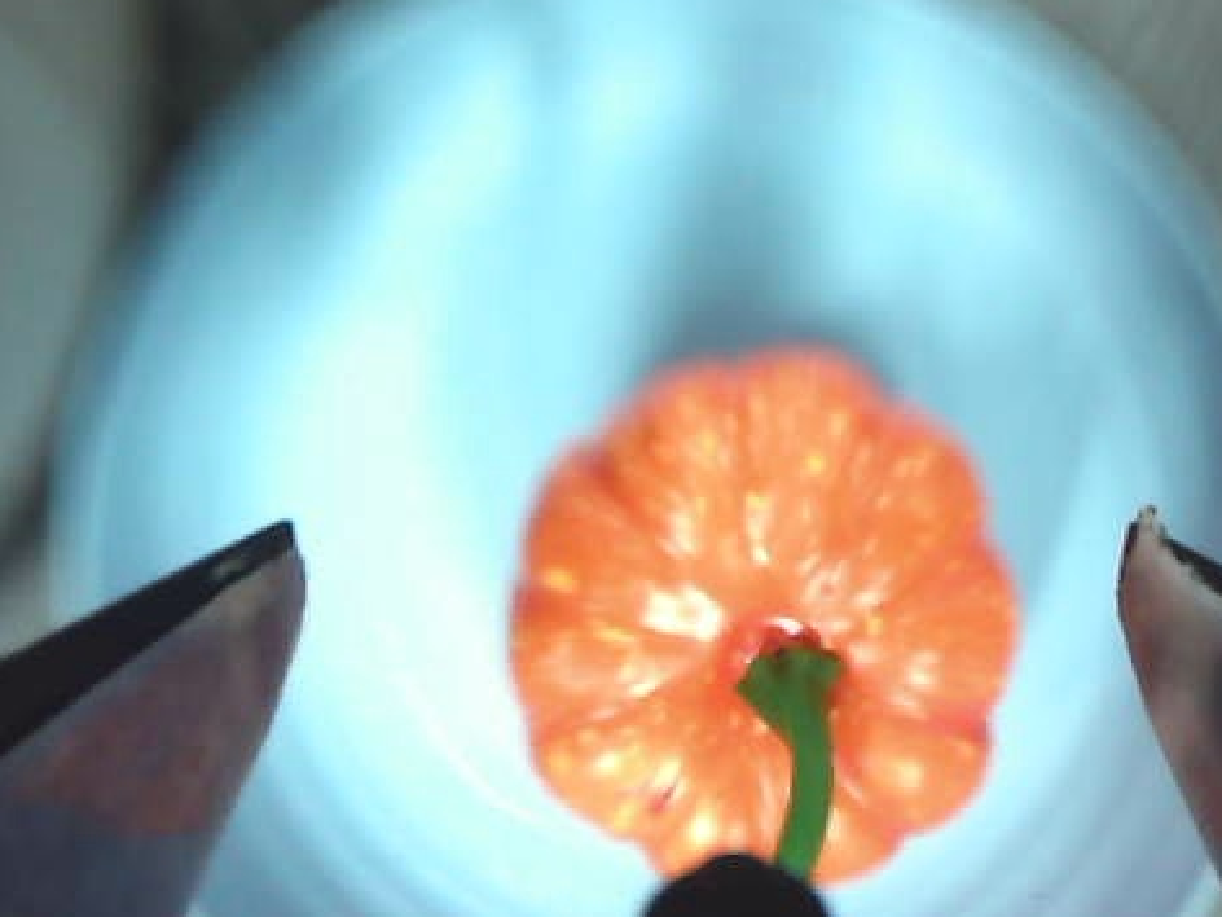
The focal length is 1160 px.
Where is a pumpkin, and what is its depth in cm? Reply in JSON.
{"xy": [762, 604], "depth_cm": 15.7}
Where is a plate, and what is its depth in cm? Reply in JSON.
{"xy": [389, 229], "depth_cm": 21.5}
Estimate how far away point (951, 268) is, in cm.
21.2
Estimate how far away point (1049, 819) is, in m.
0.20
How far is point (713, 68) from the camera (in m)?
0.21
